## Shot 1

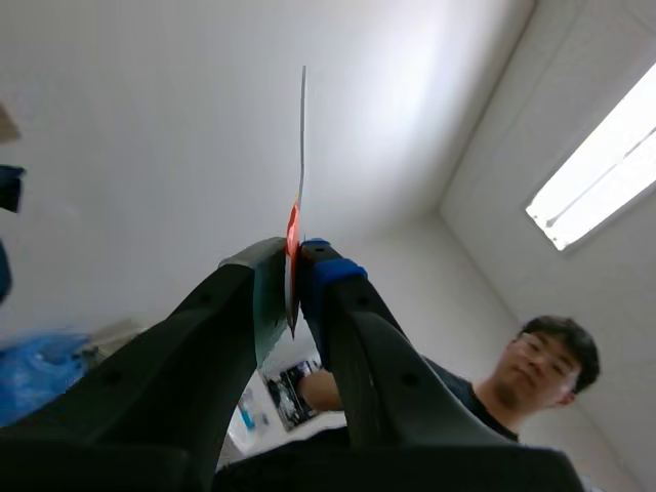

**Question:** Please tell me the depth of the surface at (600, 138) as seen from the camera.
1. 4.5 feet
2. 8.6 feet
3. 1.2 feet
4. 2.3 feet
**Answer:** 1

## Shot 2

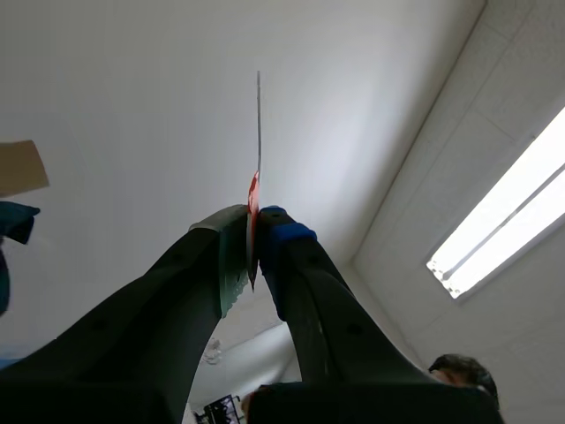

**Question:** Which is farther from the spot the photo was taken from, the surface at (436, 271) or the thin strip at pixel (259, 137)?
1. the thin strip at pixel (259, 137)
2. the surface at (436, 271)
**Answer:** 2

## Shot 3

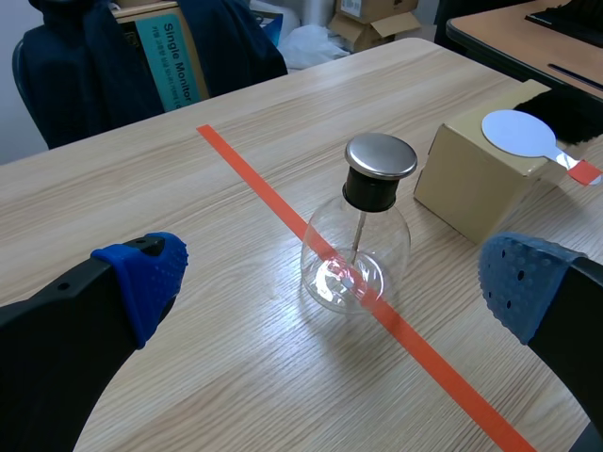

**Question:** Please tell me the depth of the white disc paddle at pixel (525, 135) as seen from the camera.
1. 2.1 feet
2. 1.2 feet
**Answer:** 2

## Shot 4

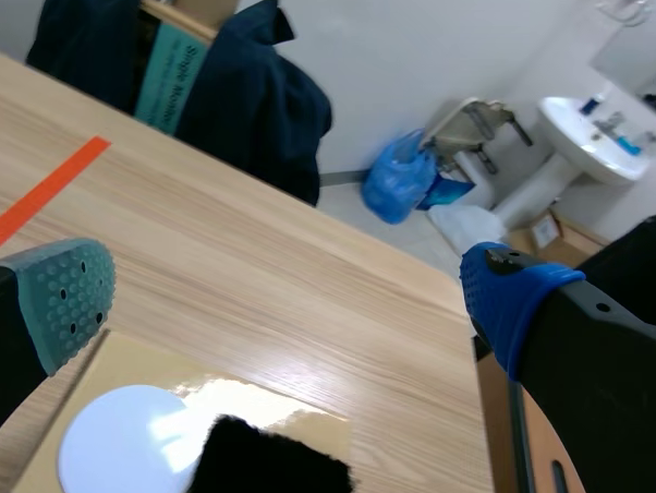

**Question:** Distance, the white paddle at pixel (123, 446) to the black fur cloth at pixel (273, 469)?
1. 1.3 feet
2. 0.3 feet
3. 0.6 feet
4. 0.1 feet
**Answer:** 2

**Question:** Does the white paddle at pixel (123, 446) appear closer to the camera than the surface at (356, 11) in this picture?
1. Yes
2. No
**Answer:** 1

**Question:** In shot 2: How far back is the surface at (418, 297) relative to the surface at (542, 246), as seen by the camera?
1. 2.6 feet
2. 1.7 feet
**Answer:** 1

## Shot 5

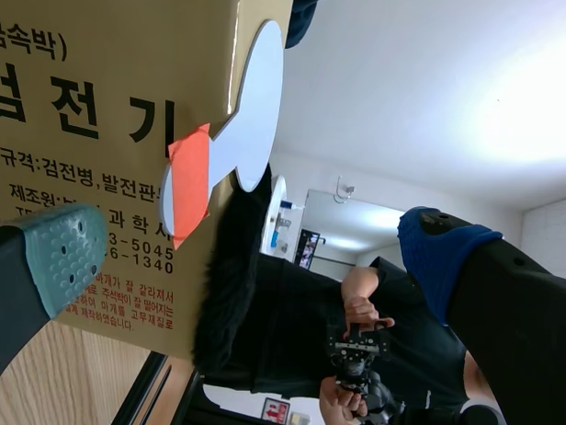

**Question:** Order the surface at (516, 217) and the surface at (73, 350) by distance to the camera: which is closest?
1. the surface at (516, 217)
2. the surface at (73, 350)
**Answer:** 2

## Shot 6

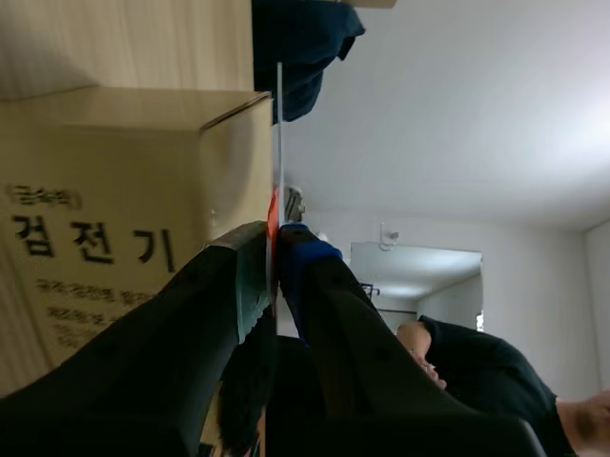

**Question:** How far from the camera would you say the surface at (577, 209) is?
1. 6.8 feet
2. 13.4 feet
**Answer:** 1

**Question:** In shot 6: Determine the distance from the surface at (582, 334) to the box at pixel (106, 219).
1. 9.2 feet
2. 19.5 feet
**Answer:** 1

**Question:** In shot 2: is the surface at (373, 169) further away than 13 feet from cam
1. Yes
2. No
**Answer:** 2

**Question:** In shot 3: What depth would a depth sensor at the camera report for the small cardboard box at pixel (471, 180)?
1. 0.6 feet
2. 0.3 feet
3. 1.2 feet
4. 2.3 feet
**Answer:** 3

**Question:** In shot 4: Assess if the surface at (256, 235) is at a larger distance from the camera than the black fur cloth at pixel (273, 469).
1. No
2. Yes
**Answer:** 2

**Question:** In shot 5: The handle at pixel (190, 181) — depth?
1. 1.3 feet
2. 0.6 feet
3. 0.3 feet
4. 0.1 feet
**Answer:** 3

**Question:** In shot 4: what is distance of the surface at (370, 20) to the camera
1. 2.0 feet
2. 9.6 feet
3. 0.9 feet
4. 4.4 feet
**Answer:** 4

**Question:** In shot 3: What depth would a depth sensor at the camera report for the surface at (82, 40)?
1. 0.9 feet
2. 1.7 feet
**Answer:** 2

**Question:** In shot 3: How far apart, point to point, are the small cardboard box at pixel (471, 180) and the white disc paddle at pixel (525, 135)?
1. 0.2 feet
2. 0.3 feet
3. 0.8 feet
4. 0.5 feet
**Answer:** 1

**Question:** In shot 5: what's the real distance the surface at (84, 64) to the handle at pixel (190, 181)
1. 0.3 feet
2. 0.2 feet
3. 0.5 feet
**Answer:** 2

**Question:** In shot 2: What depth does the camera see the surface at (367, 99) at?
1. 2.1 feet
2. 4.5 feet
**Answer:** 2

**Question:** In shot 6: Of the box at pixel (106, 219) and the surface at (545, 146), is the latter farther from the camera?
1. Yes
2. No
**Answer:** 1

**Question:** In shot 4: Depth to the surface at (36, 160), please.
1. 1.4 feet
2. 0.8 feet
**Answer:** 1

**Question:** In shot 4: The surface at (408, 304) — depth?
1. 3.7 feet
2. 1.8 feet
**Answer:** 2

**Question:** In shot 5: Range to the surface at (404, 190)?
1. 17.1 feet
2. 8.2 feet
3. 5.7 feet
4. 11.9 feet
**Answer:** 2

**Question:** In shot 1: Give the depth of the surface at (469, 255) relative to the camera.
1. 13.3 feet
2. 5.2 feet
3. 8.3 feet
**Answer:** 3

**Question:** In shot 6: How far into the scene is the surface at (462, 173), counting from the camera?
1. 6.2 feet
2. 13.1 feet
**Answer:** 1

